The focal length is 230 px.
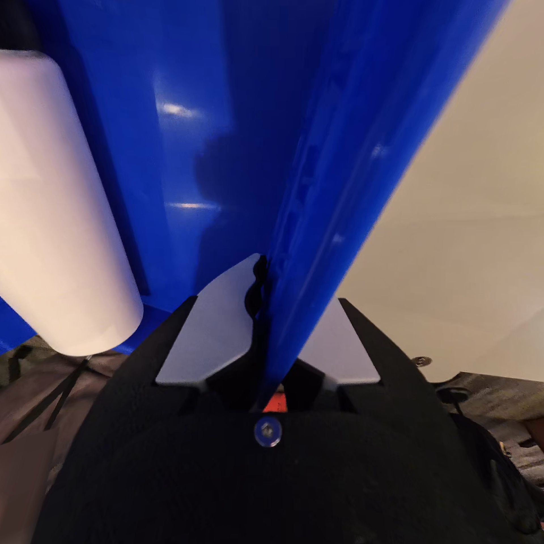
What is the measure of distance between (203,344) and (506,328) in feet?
1.41

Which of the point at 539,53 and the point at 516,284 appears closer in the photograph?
the point at 539,53

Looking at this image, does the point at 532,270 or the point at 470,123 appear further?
the point at 532,270

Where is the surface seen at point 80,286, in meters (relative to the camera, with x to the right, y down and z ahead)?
(-0.127, 0.010, 0.151)

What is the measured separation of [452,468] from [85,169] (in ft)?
0.61

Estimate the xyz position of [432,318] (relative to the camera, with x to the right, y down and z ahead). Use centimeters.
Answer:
(22.3, 6.4, 31.6)

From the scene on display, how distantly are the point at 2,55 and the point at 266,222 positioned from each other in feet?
0.42

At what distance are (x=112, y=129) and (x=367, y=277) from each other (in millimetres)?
271

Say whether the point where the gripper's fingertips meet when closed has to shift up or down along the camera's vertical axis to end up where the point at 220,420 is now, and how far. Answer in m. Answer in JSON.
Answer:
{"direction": "down", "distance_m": 0.040}

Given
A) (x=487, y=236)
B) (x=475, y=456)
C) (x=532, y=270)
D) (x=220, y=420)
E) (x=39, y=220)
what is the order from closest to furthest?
(x=220, y=420) → (x=39, y=220) → (x=487, y=236) → (x=532, y=270) → (x=475, y=456)

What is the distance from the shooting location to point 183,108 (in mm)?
117

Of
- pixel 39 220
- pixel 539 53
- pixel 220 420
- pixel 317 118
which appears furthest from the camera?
pixel 539 53

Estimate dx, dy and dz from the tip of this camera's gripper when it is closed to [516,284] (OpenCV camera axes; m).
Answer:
(0.287, 0.021, 0.120)

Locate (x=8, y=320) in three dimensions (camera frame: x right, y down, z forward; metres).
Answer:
(-0.230, 0.042, 0.199)

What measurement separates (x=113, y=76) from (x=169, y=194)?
6.1 centimetres

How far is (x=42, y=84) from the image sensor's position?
3.79 inches

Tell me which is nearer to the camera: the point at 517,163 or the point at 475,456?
the point at 517,163

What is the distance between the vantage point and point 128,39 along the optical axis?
0.10m

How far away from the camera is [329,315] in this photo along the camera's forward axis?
8.7 centimetres

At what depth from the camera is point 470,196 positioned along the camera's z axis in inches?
8.18

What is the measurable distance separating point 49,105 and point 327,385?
159 millimetres

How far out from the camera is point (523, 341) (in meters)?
0.34

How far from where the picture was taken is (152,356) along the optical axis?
7.1 cm

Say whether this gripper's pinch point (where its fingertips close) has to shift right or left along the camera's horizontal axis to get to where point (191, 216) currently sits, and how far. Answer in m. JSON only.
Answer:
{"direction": "left", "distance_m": 0.056}

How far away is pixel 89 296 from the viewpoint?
160 millimetres

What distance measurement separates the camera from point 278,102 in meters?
0.11

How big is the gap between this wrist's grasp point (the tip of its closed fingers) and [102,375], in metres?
0.55
